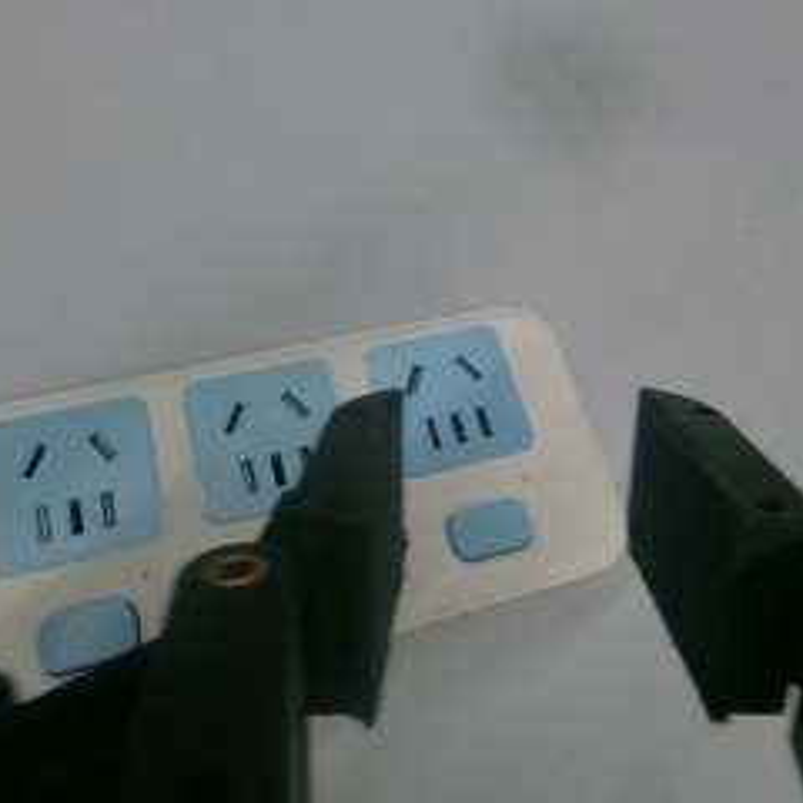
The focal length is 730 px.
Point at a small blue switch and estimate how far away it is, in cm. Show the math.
Location: (493, 530)
Opposite edges: (449, 539), (531, 519)
Size in the image = √((531 − 449)² + (539 − 519)²) = 84 px
Actual size ≈ 1.9 cm
Depth = focal length × actual size / size in the image = 730 × 1.9 / 84 = 16.5 cm
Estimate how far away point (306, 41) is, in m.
0.254
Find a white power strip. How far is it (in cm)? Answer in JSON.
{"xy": [199, 486], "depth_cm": 15.6}
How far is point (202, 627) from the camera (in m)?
0.063
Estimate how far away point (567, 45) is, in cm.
27.2
